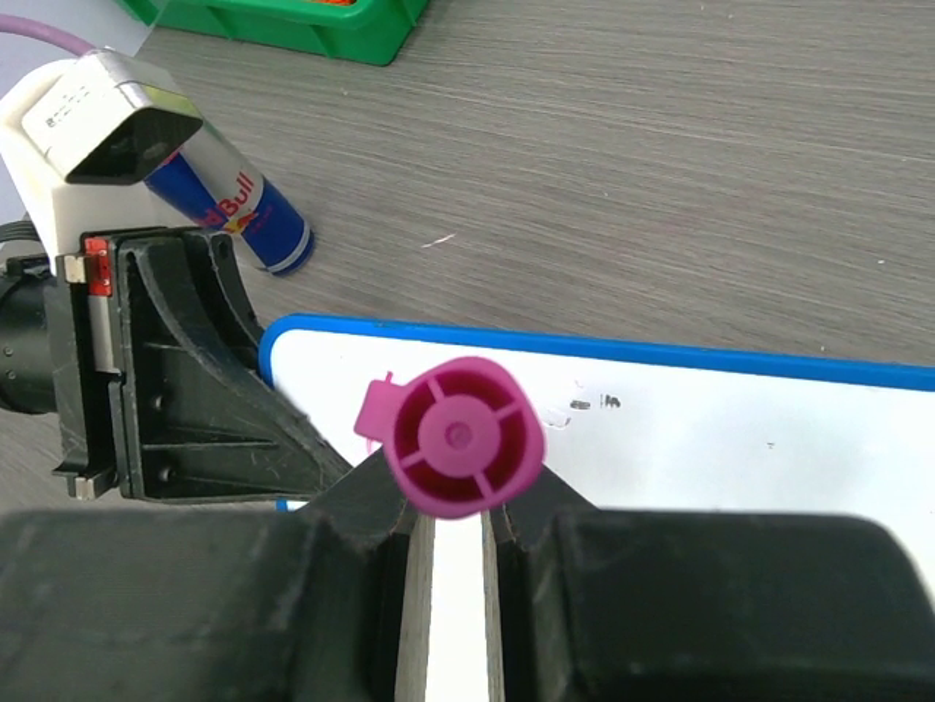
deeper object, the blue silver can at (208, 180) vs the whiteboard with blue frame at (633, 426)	the blue silver can
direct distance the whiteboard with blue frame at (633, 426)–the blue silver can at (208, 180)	27 cm
